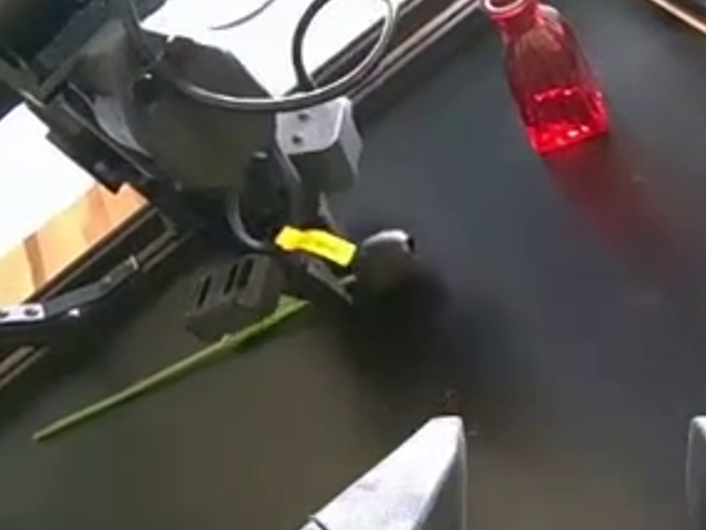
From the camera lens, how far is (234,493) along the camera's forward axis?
1.714 ft

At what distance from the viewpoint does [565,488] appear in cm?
40.5

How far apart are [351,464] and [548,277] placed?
16.3cm

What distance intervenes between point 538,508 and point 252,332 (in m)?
0.260

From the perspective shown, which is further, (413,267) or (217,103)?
(413,267)

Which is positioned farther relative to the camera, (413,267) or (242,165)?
(413,267)

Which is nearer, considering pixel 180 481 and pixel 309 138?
pixel 309 138

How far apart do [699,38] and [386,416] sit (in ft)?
1.081

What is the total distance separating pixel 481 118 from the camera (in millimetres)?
597

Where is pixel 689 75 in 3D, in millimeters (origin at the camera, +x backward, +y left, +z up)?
(-513, -223, 127)

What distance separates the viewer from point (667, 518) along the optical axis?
1.208 feet

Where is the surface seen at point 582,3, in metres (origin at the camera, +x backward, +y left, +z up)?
(-0.610, -0.177, 0.201)

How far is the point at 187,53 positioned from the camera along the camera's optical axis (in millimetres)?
401

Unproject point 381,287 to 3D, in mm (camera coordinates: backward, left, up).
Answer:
(-539, -21, -15)

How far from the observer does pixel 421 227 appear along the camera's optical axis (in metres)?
0.566

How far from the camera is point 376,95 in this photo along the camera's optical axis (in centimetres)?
65.7

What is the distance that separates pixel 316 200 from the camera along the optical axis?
50.7 centimetres

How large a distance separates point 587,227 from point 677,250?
62 mm

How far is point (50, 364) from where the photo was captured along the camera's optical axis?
0.692 meters

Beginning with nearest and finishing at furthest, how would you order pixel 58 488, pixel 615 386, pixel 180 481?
pixel 615 386 → pixel 180 481 → pixel 58 488

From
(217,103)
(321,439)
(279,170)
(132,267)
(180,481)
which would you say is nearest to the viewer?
(217,103)

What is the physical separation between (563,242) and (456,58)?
0.726 feet

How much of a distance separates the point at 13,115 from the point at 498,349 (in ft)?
2.257
